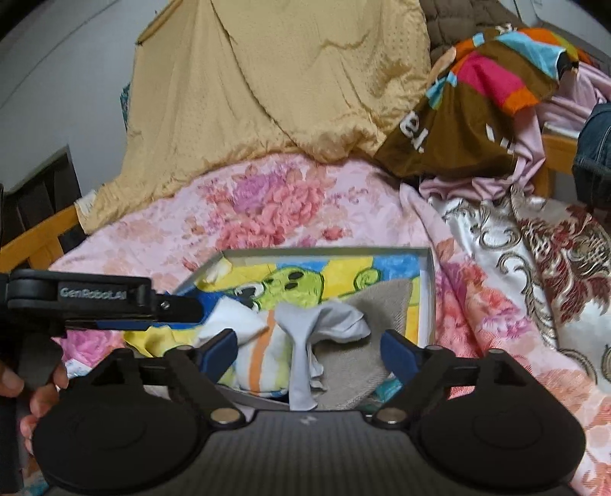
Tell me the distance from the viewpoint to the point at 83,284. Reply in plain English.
The depth is 10.3 centimeters.

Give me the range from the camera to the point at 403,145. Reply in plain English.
The camera is 55.7 centimeters from the point at 403,145.

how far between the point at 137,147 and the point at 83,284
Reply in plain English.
Around 110.3 centimeters, point to point.

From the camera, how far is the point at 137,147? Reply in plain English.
Depth: 91.1 centimeters.

